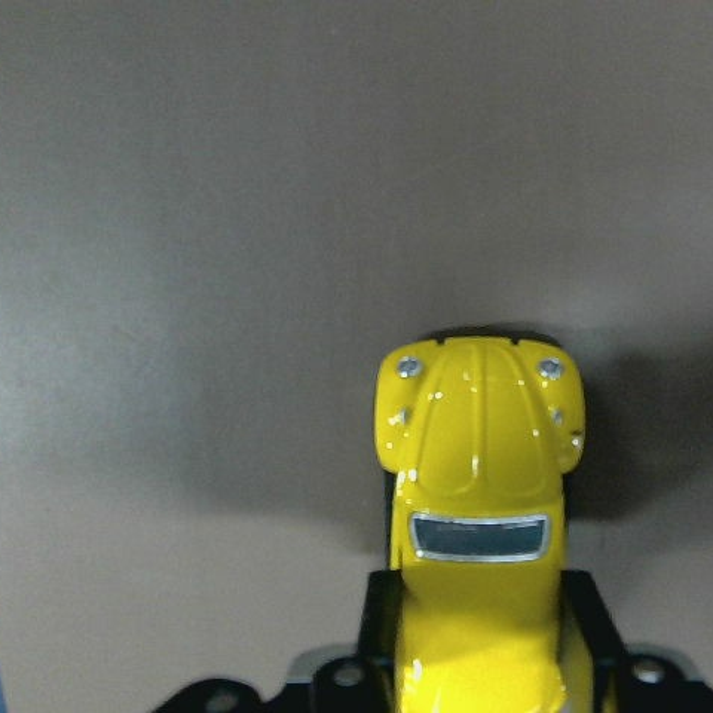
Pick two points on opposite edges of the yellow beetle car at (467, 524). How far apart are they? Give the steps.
Physical size ≈ 3.8 cm
Opposite edges: (391, 524), (563, 524)
Apparent size = 563 - 391 = 172 px
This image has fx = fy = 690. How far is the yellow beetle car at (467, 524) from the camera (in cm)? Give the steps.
Distance = focal length · physical size / apparent size = 690 · 3.8 / 172 = 15.2 cm
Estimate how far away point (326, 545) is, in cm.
18.6
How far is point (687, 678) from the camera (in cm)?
11.2
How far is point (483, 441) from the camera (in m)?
0.153
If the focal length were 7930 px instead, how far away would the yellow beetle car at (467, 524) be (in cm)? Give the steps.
Distance = focal length · physical size / apparent size = 7930 · 3.8 / 172 = 175.2 cm
